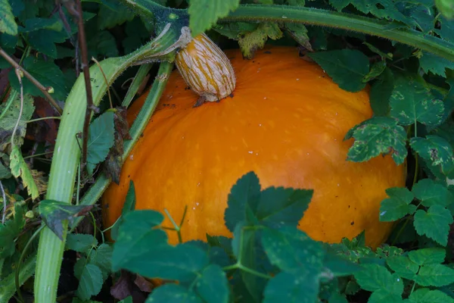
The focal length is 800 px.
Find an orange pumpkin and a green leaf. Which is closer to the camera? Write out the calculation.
Orange pumpkin: pixel (259, 142), depth ≈ 105.3 cm
Green leaf: pixel (292, 250), depth ≈ 77.9 cm
Compare the depths: 77.9 < 105.3
Closer: green leaf
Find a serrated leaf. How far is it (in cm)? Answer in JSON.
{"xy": [100, 139], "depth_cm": 104.2}
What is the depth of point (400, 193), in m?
1.04
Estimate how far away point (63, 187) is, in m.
1.00
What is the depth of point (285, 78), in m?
1.14
